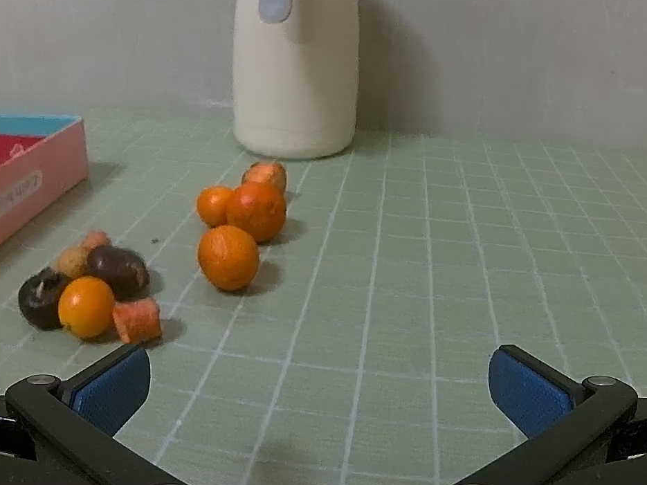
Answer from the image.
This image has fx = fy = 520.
<question>How about the small orange fruit at pixel <227, 250>, does it exceed 2 cm across? (Y/N)</question>
<answer>Y</answer>
<question>Does the small orange fruit at pixel <227, 250> or the white jug sit farther from the camera? Answer in a sentence.</question>
<answer>The white jug is farther.</answer>
